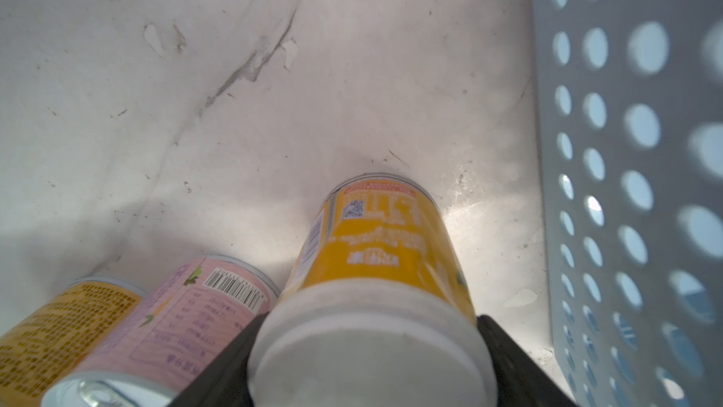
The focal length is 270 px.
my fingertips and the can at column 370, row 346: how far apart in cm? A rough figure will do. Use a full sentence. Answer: From the end effector fingertips to the can at column 370, row 346 it is 4 cm.
